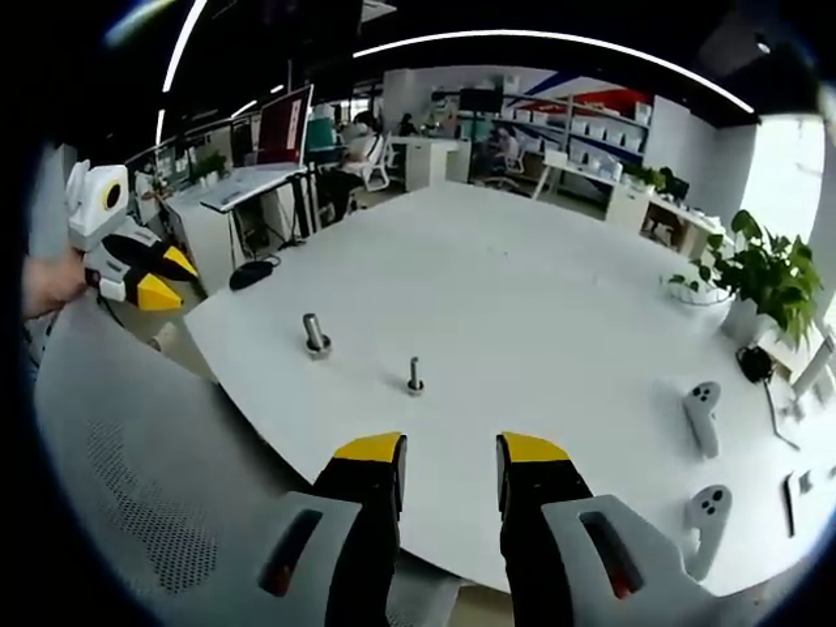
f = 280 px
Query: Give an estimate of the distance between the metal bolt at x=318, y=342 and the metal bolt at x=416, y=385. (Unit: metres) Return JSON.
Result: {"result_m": 0.148}
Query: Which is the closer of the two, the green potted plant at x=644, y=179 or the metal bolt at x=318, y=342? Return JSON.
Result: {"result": "metal bolt"}
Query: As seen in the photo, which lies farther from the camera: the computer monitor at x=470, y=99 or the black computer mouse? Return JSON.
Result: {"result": "computer monitor"}
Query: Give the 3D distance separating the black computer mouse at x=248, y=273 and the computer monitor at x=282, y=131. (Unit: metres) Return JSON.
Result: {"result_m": 0.476}
